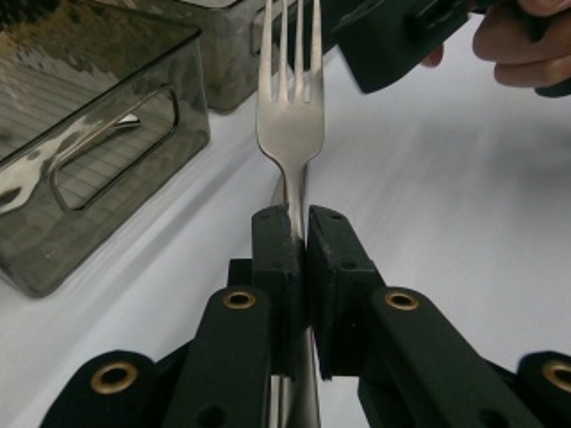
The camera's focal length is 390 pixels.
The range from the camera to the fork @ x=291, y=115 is 6 inches.
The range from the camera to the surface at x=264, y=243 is 3 inches.
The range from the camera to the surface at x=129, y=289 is 7 inches.
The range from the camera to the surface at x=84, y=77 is 12 inches.
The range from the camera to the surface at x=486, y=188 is 10 inches.
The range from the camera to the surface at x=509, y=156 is 11 inches.
